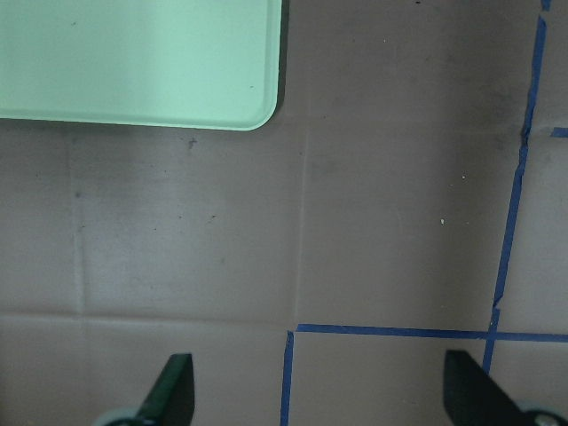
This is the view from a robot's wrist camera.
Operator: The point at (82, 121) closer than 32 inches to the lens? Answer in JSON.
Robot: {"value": true}
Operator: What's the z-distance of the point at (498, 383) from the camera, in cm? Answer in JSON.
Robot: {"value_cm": 50}
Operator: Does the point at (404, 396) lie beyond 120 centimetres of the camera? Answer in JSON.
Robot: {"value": false}
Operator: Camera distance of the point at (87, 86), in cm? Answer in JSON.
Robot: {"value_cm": 42}
